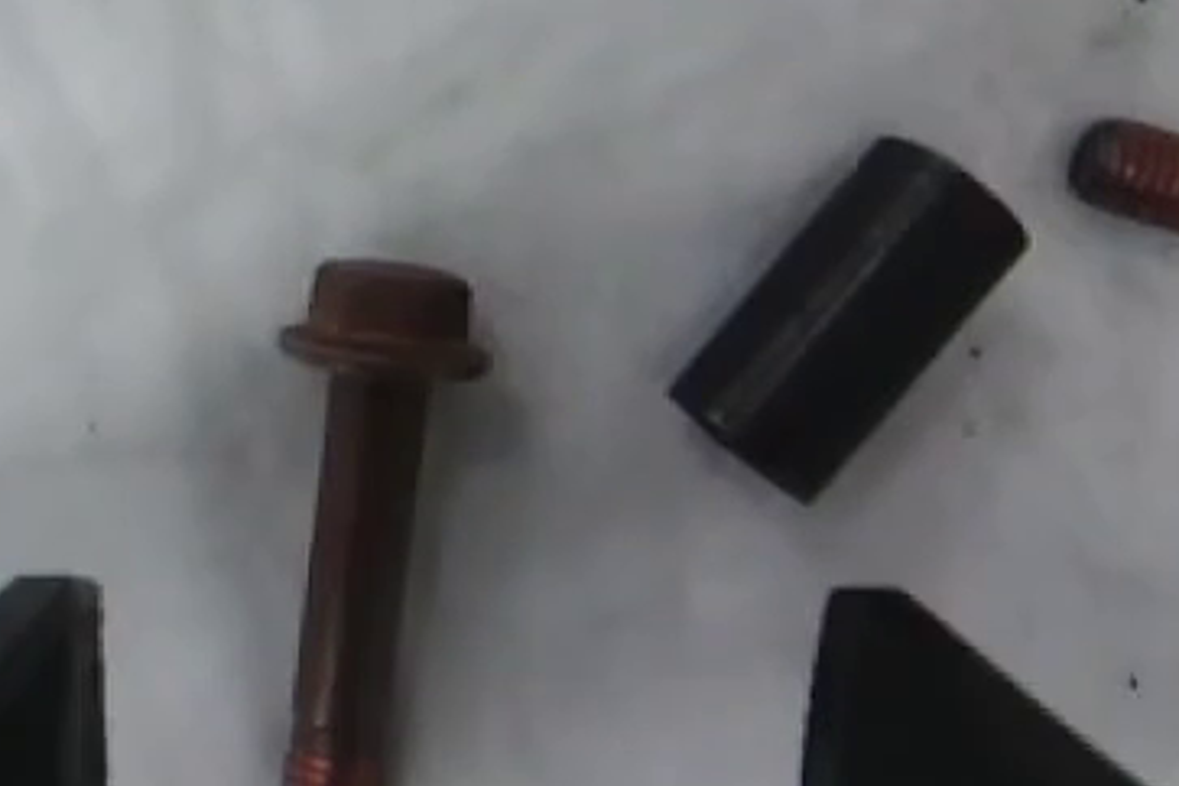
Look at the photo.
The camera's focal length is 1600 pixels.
Question: Length of the black sleeve in cm? Just the number.
Answer: 3.5

Question: Please determine how far apart the rusty bolt @ (x=365, y=660) and the black sleeve @ (x=849, y=316) are. Give it in cm. Just the number.
Answer: 5.8

Question: the depth at the black sleeve in cm? Just the number.
Answer: 15.4

